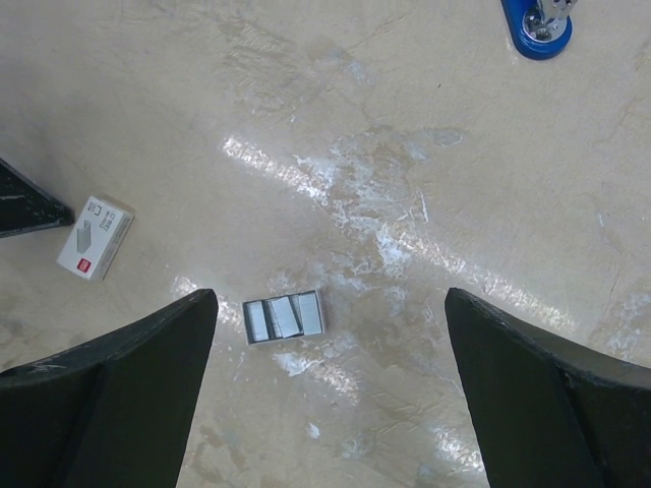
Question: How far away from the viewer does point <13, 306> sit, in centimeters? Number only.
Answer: 30.3

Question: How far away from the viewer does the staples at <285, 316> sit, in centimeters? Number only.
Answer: 26.6

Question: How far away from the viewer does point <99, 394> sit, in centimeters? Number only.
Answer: 7.6

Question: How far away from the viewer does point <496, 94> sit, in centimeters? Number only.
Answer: 27.5

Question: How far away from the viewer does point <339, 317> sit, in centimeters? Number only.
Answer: 27.5

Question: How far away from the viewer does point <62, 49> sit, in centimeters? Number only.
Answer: 31.6

